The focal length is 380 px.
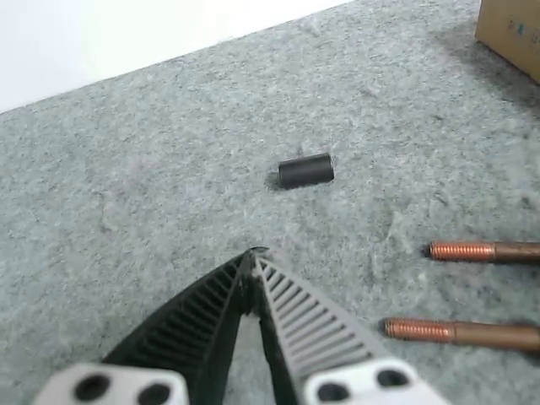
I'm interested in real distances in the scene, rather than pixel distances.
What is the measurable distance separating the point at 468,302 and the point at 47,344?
22.7 cm

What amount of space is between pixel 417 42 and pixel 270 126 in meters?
0.152

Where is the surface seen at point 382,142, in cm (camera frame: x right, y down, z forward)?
(7.7, -4.1, 26.1)

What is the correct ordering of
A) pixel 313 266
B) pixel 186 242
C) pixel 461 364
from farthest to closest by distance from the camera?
pixel 186 242 → pixel 313 266 → pixel 461 364

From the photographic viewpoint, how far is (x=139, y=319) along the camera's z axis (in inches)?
8.48

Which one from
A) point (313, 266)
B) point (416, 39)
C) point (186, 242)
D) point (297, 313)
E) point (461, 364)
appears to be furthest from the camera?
point (416, 39)

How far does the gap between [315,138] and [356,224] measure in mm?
84

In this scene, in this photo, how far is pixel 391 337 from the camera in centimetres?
17.9

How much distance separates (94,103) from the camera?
1.290ft

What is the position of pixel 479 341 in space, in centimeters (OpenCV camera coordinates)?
(9.1, 6.0, 16.5)

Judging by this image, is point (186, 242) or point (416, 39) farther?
point (416, 39)

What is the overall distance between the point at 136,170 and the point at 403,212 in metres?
0.205

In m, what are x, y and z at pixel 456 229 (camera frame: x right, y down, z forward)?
(0.101, 0.015, 0.206)

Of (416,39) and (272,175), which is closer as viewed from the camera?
(272,175)

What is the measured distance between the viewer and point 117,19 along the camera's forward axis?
38.1 centimetres

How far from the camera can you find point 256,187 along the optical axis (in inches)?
10.28

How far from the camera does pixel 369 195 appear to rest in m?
0.234

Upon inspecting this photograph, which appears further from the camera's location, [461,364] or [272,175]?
[272,175]

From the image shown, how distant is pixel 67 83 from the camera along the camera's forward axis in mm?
419

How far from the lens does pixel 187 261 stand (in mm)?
234

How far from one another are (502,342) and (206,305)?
13.2 cm

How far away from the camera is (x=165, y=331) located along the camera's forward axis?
0.092 meters

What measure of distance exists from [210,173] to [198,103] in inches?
3.87
